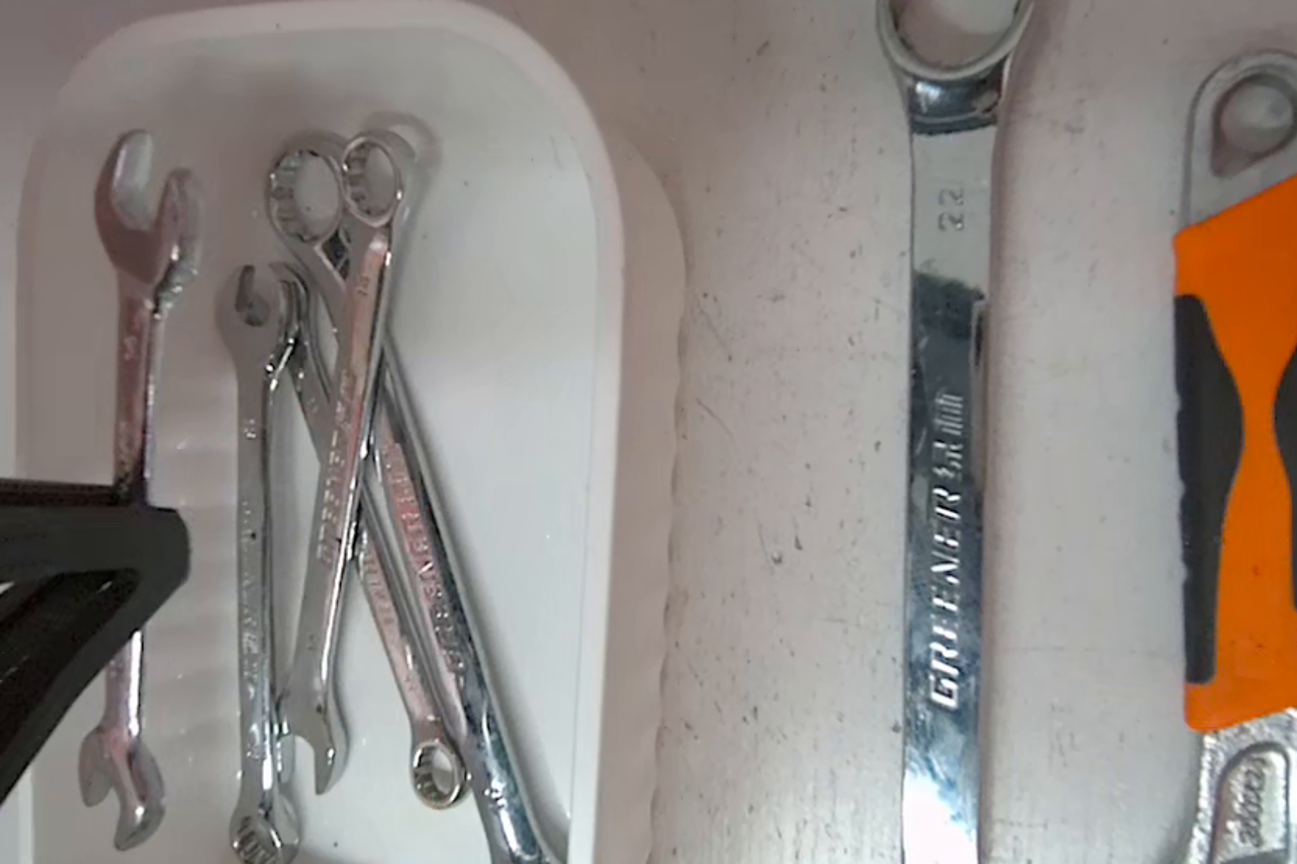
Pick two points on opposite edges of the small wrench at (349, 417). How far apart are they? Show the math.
True size ≈ 17.3 cm
Endpoints: (311, 765), (381, 131)
Size in the image = √((381 − 311)² + (765 − 131)²) = 638 px
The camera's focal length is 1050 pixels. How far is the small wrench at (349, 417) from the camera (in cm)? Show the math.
Distance from the camera = focal length × true size / size in the image = 1050 × 17.3 / 638 = 28.5 cm
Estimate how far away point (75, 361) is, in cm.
27.5
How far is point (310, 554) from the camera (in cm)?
30.8
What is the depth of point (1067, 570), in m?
0.230
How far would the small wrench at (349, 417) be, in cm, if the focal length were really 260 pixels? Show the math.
Distance from the camera = focal length × true size / size in the image = 260 × 17.3 / 638 = 7.1 cm
